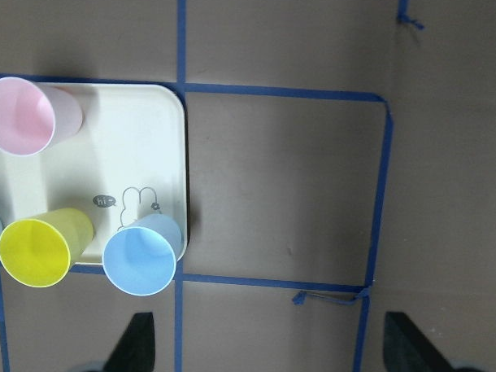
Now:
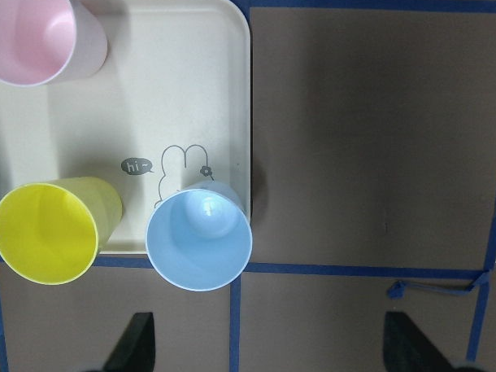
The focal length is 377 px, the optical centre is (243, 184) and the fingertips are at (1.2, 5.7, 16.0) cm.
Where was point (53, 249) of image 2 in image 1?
[40, 262]
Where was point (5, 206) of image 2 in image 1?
[6, 233]
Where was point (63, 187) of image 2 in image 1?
[46, 222]
